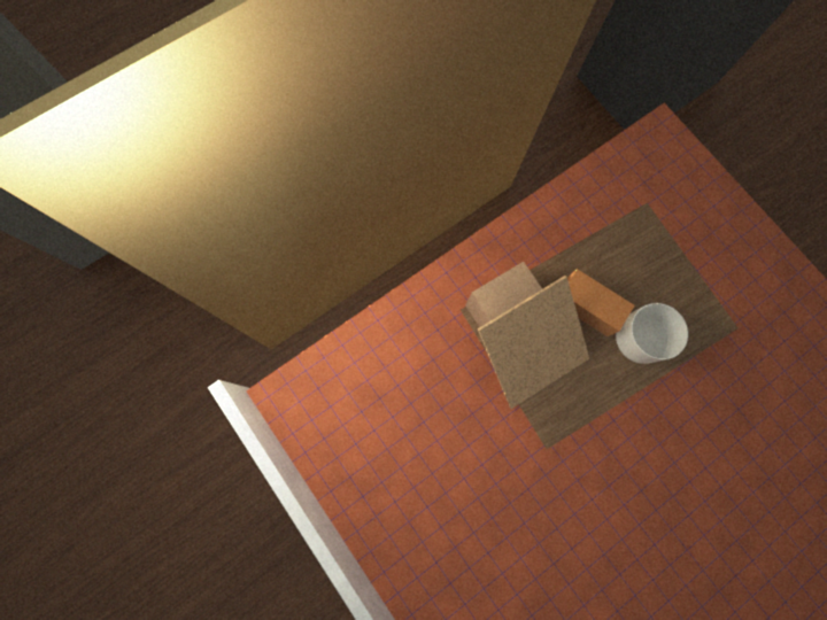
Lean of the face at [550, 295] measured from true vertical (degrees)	49
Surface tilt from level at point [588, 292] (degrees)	0
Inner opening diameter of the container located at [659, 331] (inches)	4
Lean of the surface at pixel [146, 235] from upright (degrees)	0
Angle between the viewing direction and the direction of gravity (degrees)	13
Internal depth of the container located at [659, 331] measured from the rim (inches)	3
